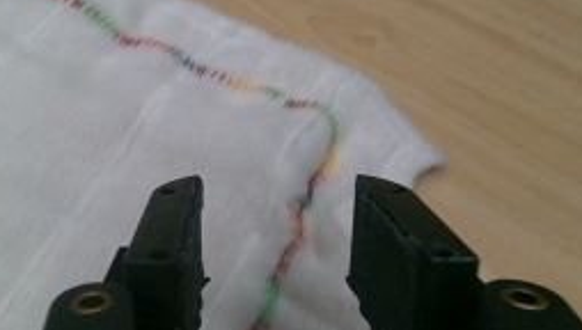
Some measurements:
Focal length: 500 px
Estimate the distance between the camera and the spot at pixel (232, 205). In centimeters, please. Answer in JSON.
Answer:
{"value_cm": 14.9}
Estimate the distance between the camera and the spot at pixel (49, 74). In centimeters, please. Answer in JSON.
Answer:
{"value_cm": 15.9}
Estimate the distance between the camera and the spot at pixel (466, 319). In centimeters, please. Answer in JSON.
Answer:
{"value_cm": 7.4}
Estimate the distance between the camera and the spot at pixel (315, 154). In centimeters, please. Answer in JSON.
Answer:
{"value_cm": 16.5}
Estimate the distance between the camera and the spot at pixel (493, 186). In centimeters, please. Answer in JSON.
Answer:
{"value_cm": 17.4}
